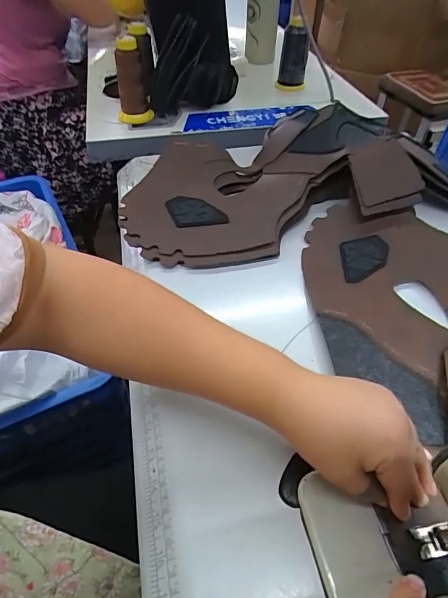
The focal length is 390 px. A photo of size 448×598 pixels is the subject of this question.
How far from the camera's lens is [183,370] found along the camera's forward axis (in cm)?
28.6

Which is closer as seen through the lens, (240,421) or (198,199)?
(240,421)

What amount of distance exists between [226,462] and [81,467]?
1.350ft

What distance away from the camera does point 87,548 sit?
412 millimetres

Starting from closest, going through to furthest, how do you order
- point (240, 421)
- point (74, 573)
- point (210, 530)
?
1. point (210, 530)
2. point (240, 421)
3. point (74, 573)

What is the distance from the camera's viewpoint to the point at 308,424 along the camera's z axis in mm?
266

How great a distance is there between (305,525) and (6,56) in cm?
108.9

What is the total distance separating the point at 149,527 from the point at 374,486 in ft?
0.568

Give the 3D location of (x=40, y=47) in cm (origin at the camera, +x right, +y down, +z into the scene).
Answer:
(-43.3, -59.3, 91.3)

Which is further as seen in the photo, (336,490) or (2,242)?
(336,490)

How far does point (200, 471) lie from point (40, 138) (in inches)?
36.87

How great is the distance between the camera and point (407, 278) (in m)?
0.444

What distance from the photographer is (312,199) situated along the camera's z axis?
1.750ft

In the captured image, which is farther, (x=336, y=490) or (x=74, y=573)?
(x=74, y=573)

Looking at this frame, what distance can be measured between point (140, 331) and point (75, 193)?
854mm

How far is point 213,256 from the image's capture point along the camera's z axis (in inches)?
18.17

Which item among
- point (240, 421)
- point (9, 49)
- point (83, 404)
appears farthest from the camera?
point (9, 49)

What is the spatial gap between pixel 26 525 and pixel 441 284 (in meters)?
0.521

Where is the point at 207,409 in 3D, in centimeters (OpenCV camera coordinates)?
(-1.5, 10.0, 34.9)

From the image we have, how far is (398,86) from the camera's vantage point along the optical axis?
5.030 feet

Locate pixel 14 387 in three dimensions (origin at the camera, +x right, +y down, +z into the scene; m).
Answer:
(-0.264, 0.112, 0.489)

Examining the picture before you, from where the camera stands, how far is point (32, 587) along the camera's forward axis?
1.253ft

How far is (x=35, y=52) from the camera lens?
35.38 inches
